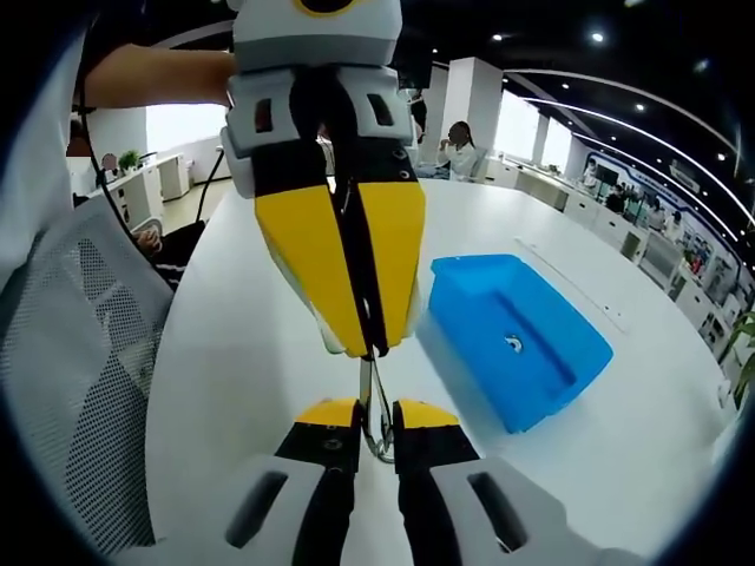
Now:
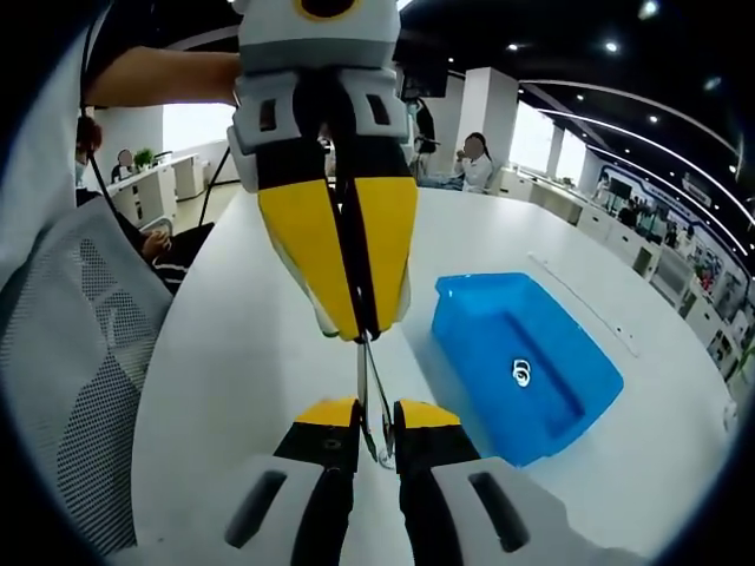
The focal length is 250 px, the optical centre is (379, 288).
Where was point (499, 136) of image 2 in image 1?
[484, 124]
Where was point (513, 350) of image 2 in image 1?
[505, 325]
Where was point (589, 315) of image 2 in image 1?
[577, 294]
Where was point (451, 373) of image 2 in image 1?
[449, 348]
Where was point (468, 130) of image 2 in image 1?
[453, 119]
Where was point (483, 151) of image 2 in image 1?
[467, 140]
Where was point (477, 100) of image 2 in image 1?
[461, 90]
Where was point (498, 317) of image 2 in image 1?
[490, 296]
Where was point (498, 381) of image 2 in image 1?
[493, 352]
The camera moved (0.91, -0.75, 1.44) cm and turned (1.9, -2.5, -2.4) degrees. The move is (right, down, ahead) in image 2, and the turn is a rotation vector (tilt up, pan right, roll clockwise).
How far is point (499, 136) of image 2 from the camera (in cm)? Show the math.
In image 1: (484, 124)
Lens distortion: too large to triangulate
Depth by eye ≈ 324.9 cm
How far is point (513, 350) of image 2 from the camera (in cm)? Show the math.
In image 1: (505, 325)
Lens distortion: too large to triangulate
Depth by eye ≈ 21.6 cm
